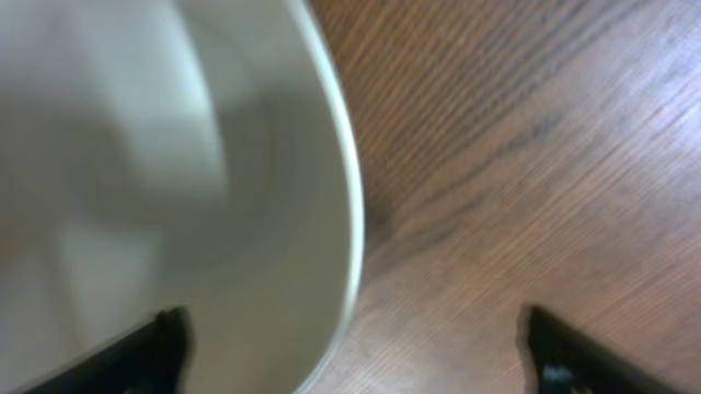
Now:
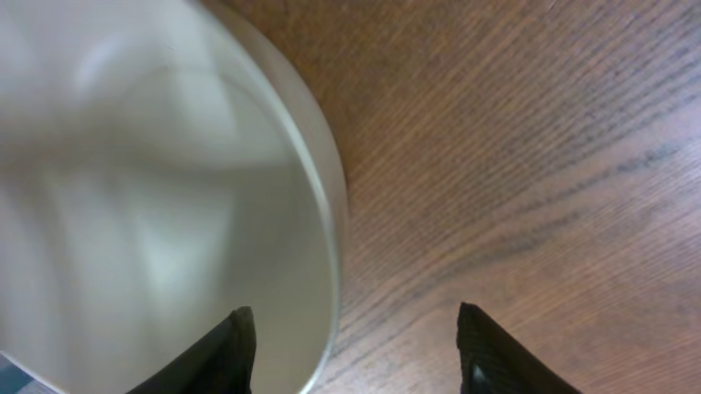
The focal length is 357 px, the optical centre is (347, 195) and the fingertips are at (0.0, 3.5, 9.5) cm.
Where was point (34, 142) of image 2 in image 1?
out of view
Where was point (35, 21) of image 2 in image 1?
out of view
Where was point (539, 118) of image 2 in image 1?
[423, 105]
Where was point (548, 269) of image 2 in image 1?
[467, 255]
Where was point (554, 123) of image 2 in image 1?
[439, 107]
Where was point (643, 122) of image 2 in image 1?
[521, 95]
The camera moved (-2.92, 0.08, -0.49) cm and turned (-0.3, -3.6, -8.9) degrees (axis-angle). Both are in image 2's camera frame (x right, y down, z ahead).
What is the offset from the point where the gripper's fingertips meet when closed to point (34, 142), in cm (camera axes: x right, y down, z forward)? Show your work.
In image 1: out of view, so can't triangulate
Depth ≈ 17.3 cm
Right of the camera ≈ -15.4 cm
Down from the camera ≈ -2.6 cm
From the fingertips = (right, down, depth) - fingertips = (-15.4, -2.6, 17.3) - (0.0, 3.5, 9.5) = (-15.4, -6.1, 7.8) cm
If I closed now, would that point be between the fingertips? no
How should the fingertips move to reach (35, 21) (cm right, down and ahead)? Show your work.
In image 1: out of view, so can't triangulate
Depth ≈ 15.0 cm
Right of the camera ≈ -13.3 cm
Down from the camera ≈ -7.4 cm
From the fingertips = (right, down, depth) - fingertips = (-13.3, -7.4, 15.0) - (0.0, 3.5, 9.5) = (-13.3, -10.9, 5.5) cm
If I closed now, would that point be between the fingertips? no
